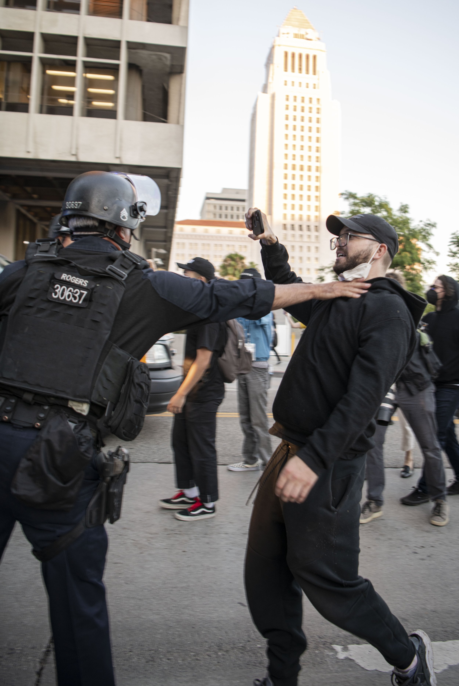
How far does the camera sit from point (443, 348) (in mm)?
4641

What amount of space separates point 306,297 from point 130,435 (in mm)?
893

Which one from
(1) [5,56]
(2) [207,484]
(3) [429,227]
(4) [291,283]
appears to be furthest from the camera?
(3) [429,227]

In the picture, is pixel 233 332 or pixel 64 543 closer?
pixel 64 543

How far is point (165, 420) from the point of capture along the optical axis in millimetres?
7527

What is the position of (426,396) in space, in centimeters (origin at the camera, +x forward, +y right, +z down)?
(430, 163, 44)

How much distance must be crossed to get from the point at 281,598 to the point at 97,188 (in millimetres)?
1811

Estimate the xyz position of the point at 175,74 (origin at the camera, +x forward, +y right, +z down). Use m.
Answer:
(20.84, -2.17, -10.76)

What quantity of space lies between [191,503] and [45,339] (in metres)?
2.78

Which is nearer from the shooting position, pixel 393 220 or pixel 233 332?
pixel 233 332

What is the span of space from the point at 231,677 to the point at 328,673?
44 centimetres

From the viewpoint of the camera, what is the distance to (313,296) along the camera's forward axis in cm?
212

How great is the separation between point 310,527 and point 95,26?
70.9ft

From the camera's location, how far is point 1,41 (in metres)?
19.1

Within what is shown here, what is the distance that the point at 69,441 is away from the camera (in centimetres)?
177

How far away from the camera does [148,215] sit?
94.6 inches

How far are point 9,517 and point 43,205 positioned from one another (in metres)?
23.4

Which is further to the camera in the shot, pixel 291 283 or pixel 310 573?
pixel 291 283

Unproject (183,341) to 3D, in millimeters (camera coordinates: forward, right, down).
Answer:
(19875, -1768, -63)

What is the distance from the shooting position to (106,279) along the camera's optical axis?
1881mm

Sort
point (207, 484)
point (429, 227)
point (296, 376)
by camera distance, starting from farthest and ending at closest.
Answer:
point (429, 227)
point (207, 484)
point (296, 376)

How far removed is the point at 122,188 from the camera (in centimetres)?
211

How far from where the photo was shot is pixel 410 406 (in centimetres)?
430
